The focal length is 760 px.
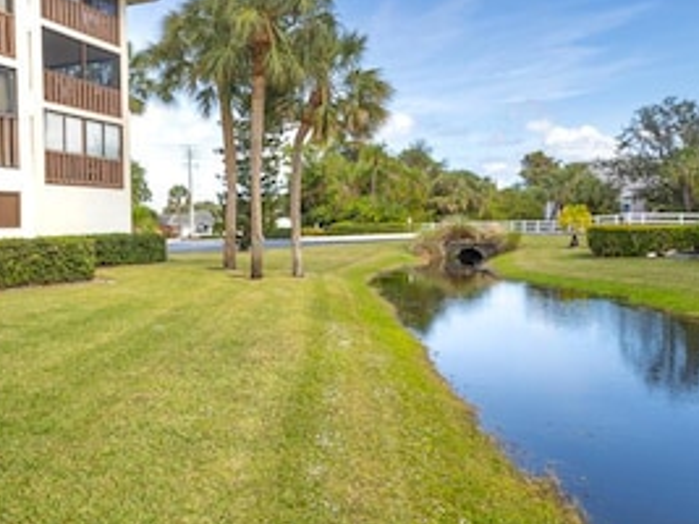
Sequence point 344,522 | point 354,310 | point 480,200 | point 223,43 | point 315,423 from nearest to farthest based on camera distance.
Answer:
point 344,522, point 315,423, point 354,310, point 223,43, point 480,200

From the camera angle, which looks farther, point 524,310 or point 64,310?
point 524,310

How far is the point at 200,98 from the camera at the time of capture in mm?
24229

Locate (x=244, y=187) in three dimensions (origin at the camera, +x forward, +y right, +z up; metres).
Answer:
(59.14, -8.36, 5.92)

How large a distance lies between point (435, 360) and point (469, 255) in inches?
1092

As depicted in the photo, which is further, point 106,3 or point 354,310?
point 106,3

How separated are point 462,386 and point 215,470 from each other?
6.40 m

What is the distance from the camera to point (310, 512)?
5211 mm

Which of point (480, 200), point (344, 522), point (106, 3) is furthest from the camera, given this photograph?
point (480, 200)

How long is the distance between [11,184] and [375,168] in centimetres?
4940

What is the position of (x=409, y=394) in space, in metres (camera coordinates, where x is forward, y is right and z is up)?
(9.51, 0.71, -1.62)

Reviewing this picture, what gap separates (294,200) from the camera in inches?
989

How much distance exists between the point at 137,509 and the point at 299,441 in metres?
2.03

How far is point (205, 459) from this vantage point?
6.02 metres

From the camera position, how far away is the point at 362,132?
3009 centimetres

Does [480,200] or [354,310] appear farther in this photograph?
[480,200]

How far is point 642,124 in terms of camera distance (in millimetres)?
75186

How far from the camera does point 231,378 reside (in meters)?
8.81

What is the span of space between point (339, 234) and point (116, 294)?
137 ft

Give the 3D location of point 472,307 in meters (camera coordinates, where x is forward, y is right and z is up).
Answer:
(22.09, 3.44, -1.28)

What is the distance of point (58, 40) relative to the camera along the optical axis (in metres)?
23.5

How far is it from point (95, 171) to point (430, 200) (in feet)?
161

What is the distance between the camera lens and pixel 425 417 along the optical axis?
851 centimetres
